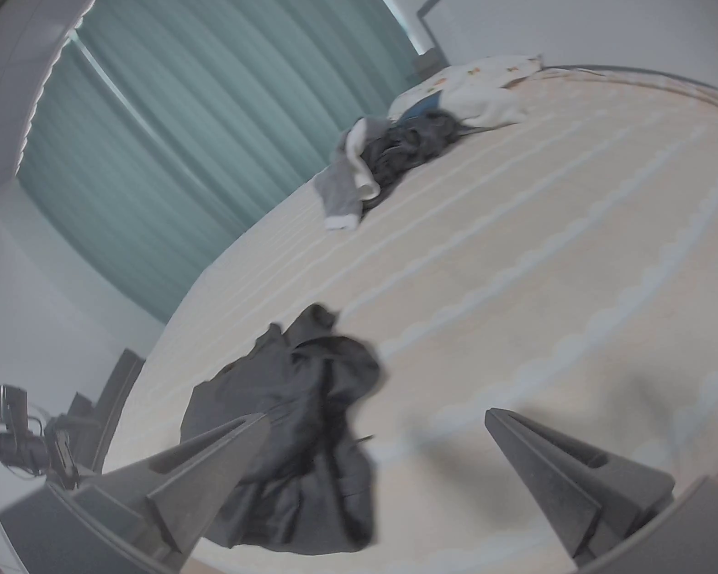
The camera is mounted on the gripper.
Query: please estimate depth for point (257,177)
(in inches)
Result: The depth is 60 inches.
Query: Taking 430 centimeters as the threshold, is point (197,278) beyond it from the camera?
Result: No
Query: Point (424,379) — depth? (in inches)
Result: About 6 inches.
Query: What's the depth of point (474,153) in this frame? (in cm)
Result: About 34 centimeters.
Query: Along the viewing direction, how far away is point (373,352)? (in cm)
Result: The camera is 20 centimeters from point (373,352).
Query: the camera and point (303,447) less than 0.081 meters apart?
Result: No
